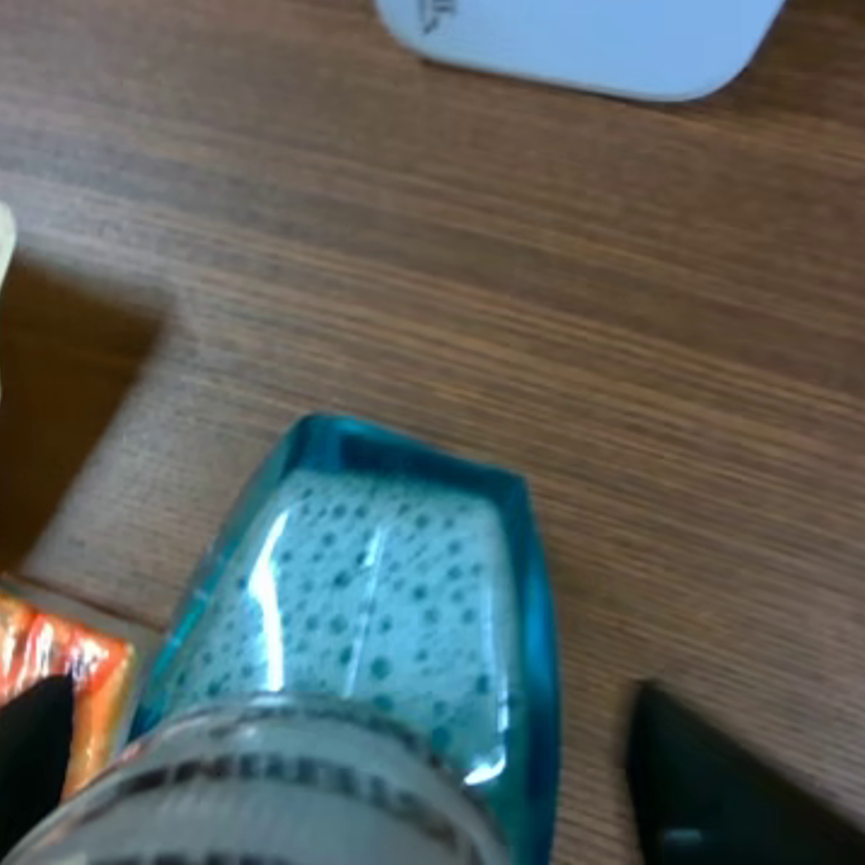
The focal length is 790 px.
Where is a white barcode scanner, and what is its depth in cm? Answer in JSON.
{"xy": [653, 47], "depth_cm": 17.8}
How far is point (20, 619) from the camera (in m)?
0.178
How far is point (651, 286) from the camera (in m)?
0.194
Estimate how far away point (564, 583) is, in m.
0.189
